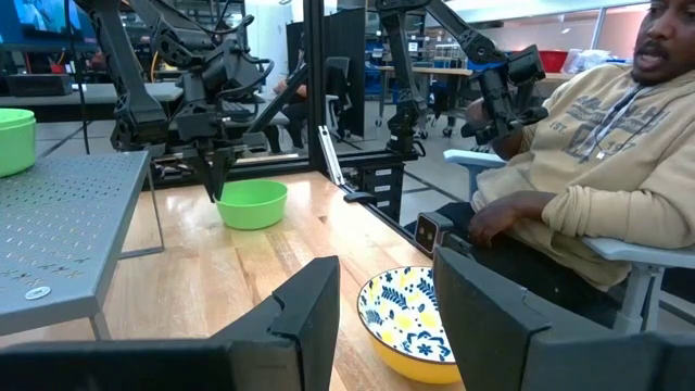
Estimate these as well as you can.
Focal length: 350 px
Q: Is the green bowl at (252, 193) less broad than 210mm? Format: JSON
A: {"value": true}
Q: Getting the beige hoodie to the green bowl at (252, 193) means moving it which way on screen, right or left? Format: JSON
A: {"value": "left"}
